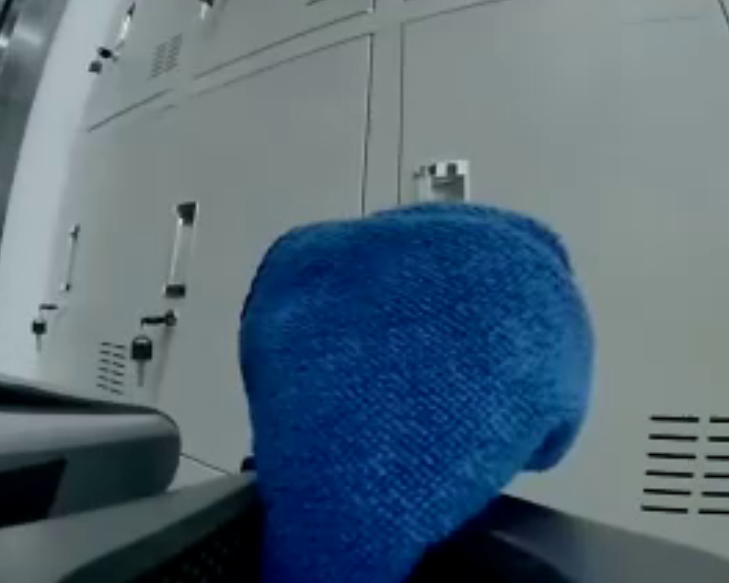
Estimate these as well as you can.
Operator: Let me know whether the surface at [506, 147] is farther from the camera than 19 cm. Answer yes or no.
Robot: Yes
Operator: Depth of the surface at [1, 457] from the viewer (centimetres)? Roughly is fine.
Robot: About 6 cm from the camera.
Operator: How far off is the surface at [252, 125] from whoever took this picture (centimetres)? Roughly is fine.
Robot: Looks like 41 cm.
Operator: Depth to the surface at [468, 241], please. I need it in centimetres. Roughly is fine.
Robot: The camera is 8 cm from the surface at [468, 241].
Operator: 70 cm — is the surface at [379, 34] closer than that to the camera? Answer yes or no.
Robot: Yes
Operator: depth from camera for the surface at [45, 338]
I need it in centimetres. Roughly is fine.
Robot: It's 58 cm away.
